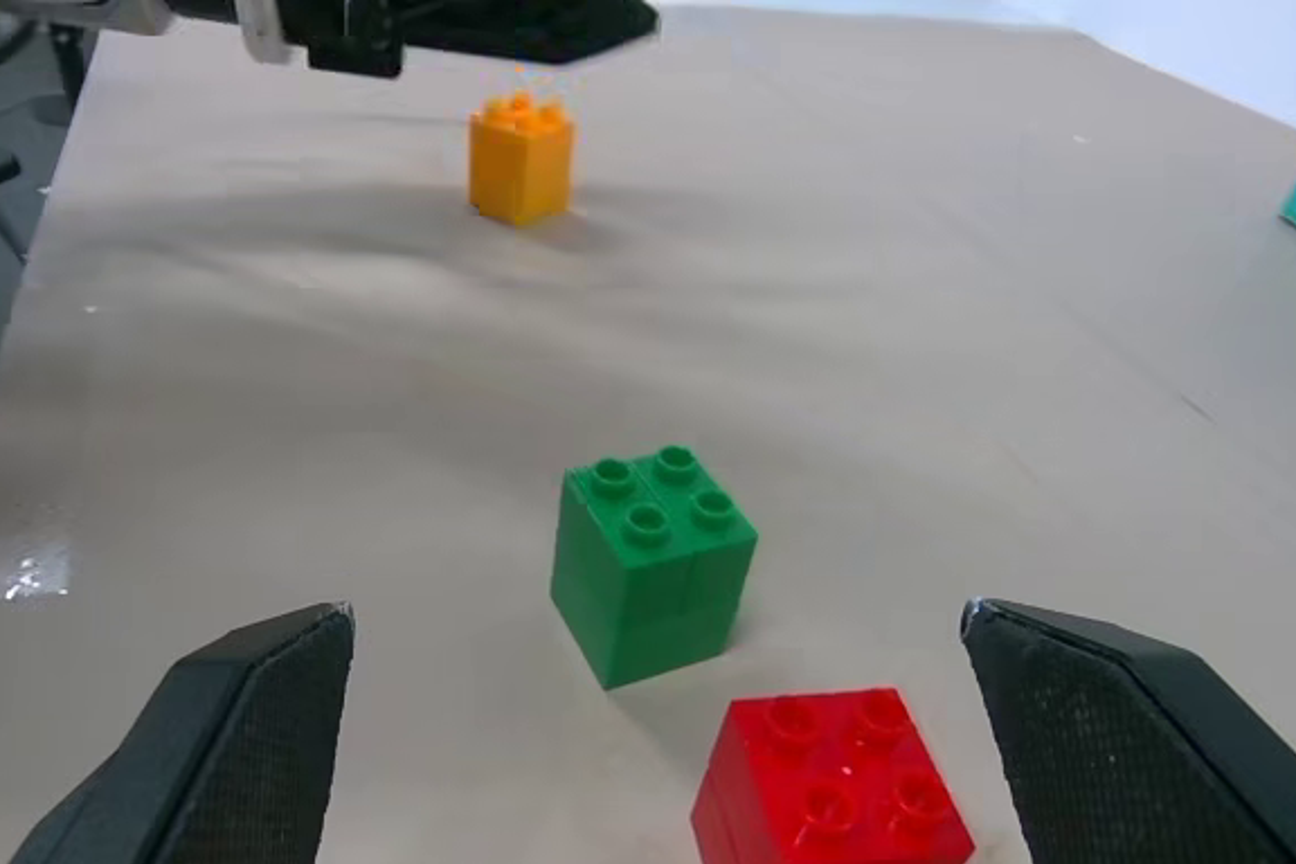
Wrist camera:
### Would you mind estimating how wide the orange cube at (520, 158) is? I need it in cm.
4.0 cm

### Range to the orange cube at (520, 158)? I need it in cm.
32.8 cm

